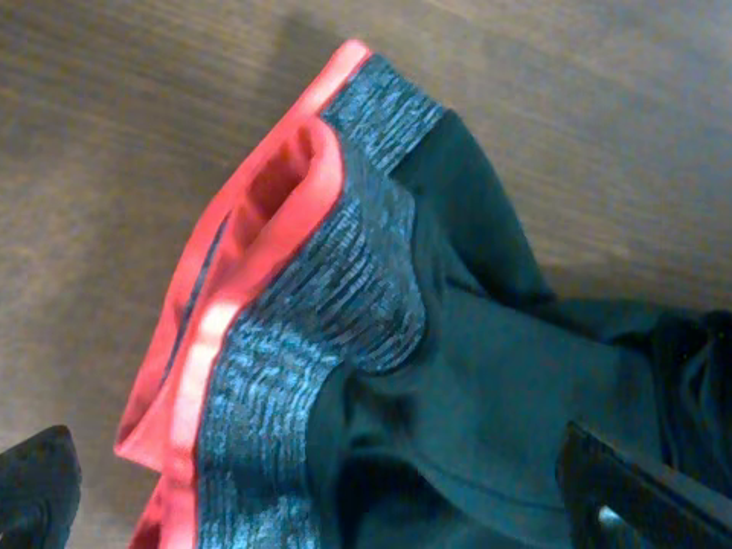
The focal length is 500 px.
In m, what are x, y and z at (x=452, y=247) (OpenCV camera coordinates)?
(0.036, -0.011, 0.214)

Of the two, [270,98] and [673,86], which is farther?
[673,86]

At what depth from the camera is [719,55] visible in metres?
0.30

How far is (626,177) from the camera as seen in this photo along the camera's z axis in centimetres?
26.9

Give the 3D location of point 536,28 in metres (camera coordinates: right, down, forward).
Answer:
(0.084, -0.123, 0.254)

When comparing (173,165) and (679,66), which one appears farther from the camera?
(679,66)

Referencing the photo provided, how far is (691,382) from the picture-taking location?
249 mm

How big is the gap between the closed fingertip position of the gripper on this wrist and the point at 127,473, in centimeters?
10.8

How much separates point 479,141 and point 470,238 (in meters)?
0.05

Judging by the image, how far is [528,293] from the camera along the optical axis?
229 mm

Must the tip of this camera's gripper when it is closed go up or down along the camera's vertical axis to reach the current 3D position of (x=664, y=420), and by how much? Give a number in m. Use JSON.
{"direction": "down", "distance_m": 0.034}

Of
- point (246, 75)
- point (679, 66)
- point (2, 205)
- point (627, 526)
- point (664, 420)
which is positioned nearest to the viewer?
point (627, 526)

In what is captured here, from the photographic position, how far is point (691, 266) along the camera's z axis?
28.2 cm

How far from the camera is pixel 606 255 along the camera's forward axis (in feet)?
0.85

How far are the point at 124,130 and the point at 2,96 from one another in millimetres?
41

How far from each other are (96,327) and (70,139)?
67 millimetres

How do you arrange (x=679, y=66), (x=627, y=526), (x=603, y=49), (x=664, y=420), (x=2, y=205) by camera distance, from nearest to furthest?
(x=627, y=526) → (x=2, y=205) → (x=664, y=420) → (x=603, y=49) → (x=679, y=66)

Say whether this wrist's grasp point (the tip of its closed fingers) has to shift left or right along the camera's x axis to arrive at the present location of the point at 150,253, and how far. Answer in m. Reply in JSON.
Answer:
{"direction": "left", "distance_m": 0.069}

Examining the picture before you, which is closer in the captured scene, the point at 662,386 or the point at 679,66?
the point at 662,386

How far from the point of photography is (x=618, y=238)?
26.3 centimetres

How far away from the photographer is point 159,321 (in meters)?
0.17

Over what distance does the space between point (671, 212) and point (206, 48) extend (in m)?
0.25

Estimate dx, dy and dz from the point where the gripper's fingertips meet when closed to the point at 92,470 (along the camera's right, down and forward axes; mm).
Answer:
(-84, 33, 66)

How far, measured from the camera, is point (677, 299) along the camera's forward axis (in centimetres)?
27.6

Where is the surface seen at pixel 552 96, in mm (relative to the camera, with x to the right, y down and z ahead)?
(92, -88, 254)

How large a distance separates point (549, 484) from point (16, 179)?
23.1cm
